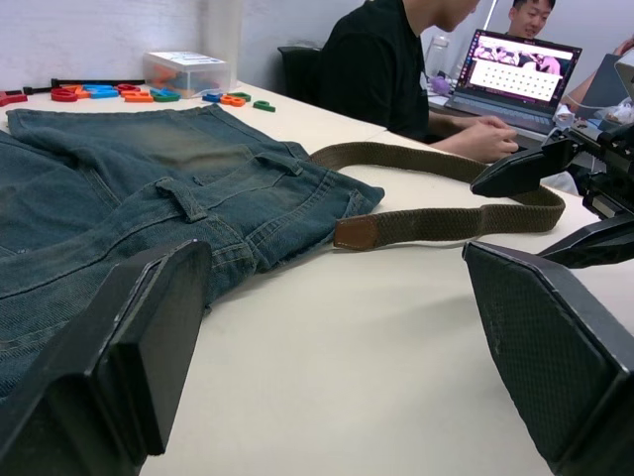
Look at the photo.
closer to viewer the spot at pixel column 395, row 100 vs the spot at pixel column 495, row 192: The spot at pixel column 495, row 192
nearest to cam (the spot at pixel column 457, row 220|the spot at pixel column 117, row 234): The spot at pixel column 117, row 234
lens-to-spot at pixel column 80, row 82 distance: 62.1 cm
depth to the spot at pixel column 131, row 426: 6.3 cm
the spot at pixel column 566, row 297 distance from viewpoint: 6.7 cm
point-to-point distance the spot at pixel column 117, row 234–the spot at pixel column 457, row 220: 29.9 cm
